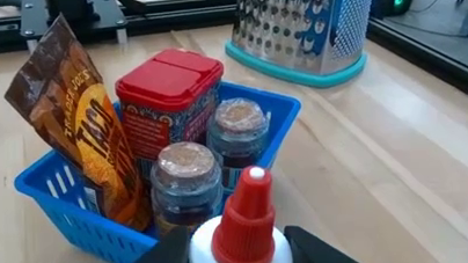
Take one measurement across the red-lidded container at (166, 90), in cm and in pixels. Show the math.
True span ≈ 7.2 cm
Opposite edges: (126, 133), (222, 71)
Apparent span = √((222 − 126)² + (133 − 71)²) = 114 px
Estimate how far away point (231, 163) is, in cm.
24.2
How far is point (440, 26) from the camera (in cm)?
296.8
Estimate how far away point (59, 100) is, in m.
0.169
